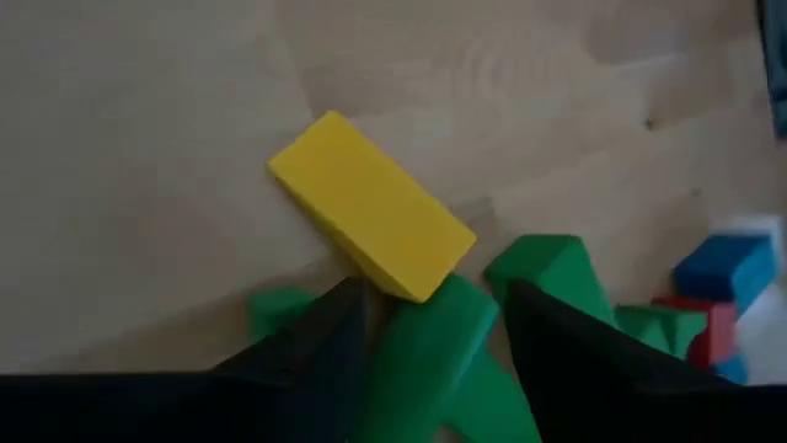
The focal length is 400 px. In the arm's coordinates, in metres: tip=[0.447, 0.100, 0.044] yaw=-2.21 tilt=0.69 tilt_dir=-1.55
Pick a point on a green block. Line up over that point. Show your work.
Green block: at (424, 358)
Spot straight below the gripper: (398, 285)
Offset right in the picture ≈ 0.006 m
Offset up in the picture ≈ -0.022 m
Picture right, in the arm's axes = (cos(yaw), sin(yaw)) = (cos(-2.21), sin(-2.21)) = (-0.597, -0.803)
Picture up, in the arm's axes = (-sin(yaw), cos(yaw)) = (0.803, -0.597)
Move = offset right × picture right + offset up × picture up = 0.006 × (-0.597, -0.803) + (-0.022) × (0.803, -0.597) = (-0.021, 0.008) m
Target = tip + move = (0.447, 0.100) + (-0.021, 0.008) = (0.426, 0.108) m
Length of the move = √((-0.021)² + 0.008²) = 0.022 m
Already lined up (within 0.02 m)? 0.022 ≥ 0.02, so no
